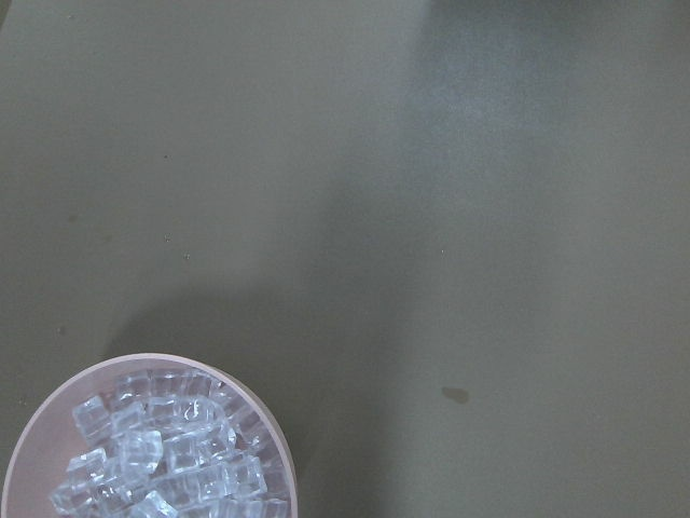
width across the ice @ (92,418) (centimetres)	2
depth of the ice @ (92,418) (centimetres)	36
